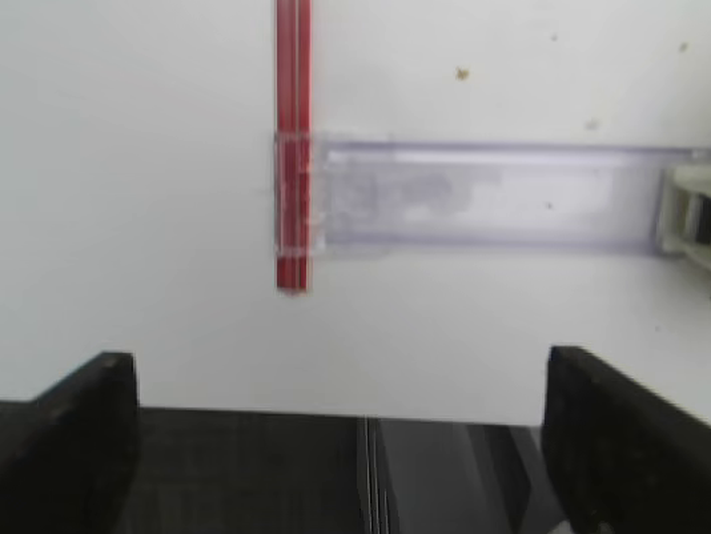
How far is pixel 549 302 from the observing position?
0.223 meters

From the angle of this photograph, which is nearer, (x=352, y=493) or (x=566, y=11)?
(x=566, y=11)

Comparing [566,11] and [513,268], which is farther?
[513,268]

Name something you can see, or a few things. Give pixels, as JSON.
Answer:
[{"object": "clear plastic rail", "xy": [482, 195]}]

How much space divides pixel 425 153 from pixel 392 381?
0.082 m

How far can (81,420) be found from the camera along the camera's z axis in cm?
9.7

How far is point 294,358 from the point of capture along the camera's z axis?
0.231 metres

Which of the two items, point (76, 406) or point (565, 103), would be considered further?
point (565, 103)

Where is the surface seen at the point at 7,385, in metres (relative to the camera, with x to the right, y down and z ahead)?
(-0.126, 0.043, 0.237)

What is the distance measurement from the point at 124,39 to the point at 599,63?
0.144m

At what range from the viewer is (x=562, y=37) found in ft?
0.638

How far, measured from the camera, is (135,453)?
11.9 cm

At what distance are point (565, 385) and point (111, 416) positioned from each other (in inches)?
2.96

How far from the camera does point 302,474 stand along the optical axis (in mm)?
1129

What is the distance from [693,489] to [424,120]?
0.146 meters

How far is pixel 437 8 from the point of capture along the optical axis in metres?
0.192

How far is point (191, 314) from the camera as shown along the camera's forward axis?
226mm

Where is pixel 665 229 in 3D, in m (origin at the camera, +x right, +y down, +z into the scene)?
(0.096, -0.012, 0.207)
